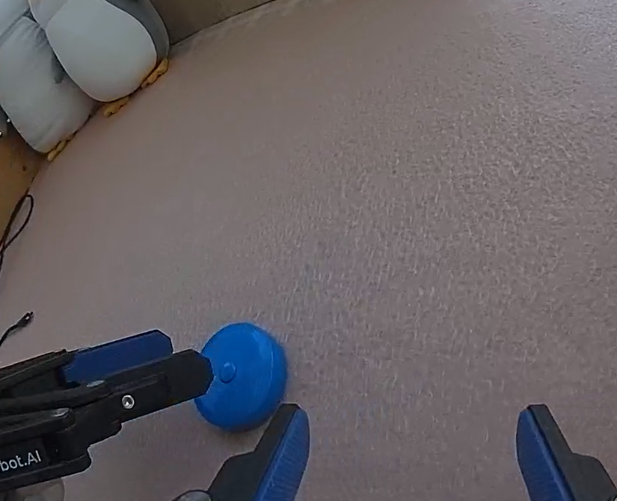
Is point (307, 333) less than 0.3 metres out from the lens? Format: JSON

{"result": true}

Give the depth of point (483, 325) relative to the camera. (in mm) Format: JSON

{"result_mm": 164}

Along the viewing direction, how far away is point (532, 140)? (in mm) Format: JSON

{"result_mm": 194}

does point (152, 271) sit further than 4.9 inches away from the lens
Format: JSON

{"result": true}

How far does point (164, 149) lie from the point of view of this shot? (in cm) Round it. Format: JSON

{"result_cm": 38}

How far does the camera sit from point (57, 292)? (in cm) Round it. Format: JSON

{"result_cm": 38}

